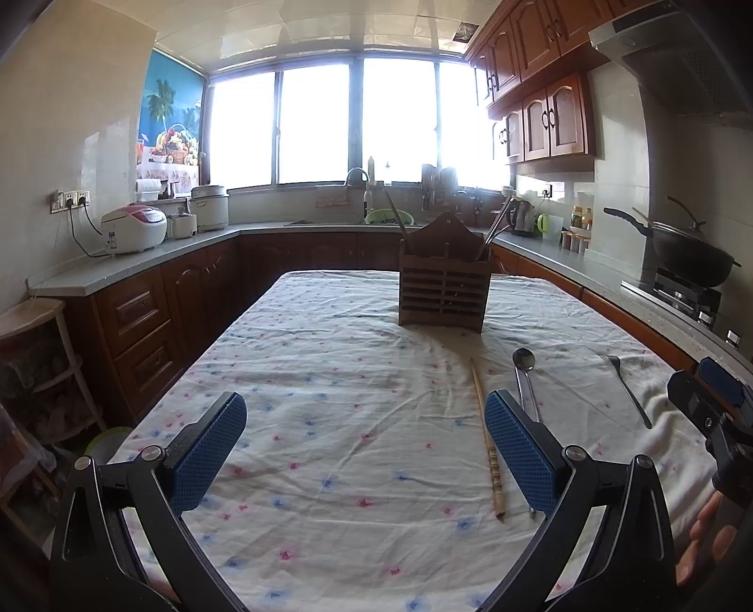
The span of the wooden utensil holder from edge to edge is 147 millimetres.
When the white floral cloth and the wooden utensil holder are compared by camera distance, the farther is the wooden utensil holder.
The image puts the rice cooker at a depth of 943 millimetres.
